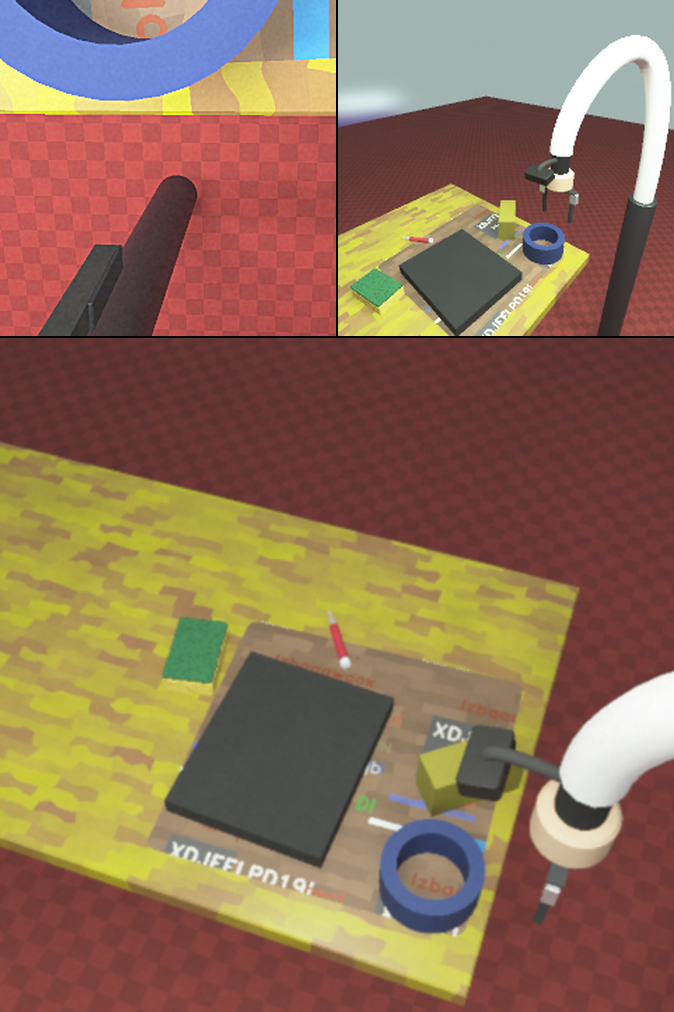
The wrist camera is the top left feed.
How far does the surface at (x=212, y=299) lie from the point of view of this shot in m? No need to be exact. Tell me briefly.
Answer:
The depth at the surface at (x=212, y=299) is 1.13m.
does the camera sit more than 1.7m from the surface at (x=311, y=316)
(yes/no)
Answer:
no
Can you tell how far the surface at (x=75, y=227) is from the camera in m? No need to be exact. Answer in a sentence.
Answer:
The z-distance from the camera to the surface at (x=75, y=227) is 1.13m.
Measure how much further back the surface at (x=218, y=254) is relative to the surface at (x=133, y=89). (Unit: m) No need to be exact. Answer in a sentence.
Answer:
The additional distance from the camera to the surface at (x=218, y=254), beyond the surface at (x=133, y=89), is 0.95m.
